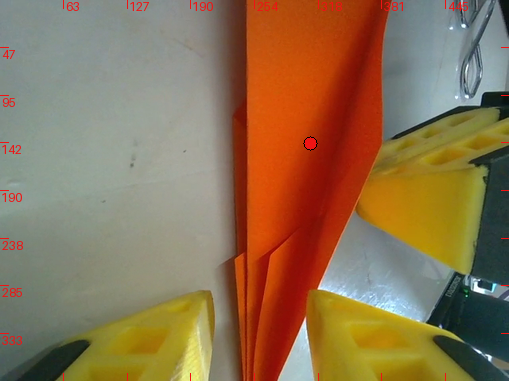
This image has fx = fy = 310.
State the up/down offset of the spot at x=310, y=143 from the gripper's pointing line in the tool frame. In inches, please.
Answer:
1.5in up
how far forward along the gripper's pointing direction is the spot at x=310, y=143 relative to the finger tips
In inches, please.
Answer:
1.8in
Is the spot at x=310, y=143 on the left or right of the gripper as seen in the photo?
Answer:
Right
